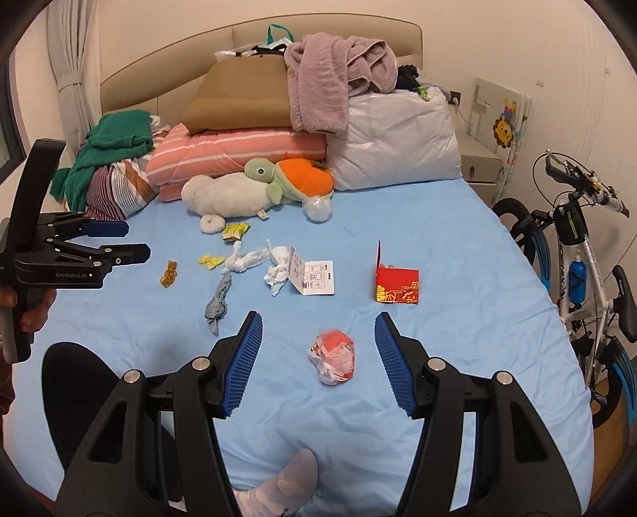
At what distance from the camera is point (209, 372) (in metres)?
0.073

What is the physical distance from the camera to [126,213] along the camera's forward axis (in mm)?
721

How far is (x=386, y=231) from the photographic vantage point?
23.62 inches

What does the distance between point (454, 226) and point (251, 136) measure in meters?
0.642

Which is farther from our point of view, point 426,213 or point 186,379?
point 426,213

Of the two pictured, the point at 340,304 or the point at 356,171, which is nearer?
the point at 340,304

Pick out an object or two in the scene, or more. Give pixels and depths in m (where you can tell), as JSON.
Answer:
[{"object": "bed", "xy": [457, 247], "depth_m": 0.551}, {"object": "bicycle", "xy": [577, 254]}, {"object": "crumpled red-and-white wrapper", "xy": [333, 356], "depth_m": 0.343}, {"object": "grey rag", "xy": [218, 303], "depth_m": 0.444}]

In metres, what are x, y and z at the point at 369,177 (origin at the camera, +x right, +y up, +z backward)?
(0.152, 0.230, -0.688)

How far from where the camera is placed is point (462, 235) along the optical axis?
0.576m

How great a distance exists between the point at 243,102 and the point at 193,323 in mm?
609

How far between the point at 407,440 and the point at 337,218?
0.535 metres

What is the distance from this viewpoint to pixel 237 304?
1.544 ft

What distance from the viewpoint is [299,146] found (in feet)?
2.190

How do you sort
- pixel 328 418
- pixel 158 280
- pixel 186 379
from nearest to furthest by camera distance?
pixel 186 379 < pixel 328 418 < pixel 158 280

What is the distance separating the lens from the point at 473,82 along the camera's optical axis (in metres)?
0.977

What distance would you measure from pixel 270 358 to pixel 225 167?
56.1cm

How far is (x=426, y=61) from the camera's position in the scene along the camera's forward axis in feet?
2.956

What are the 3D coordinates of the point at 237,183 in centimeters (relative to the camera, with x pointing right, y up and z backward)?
(-21.9, 19.5, -62.3)
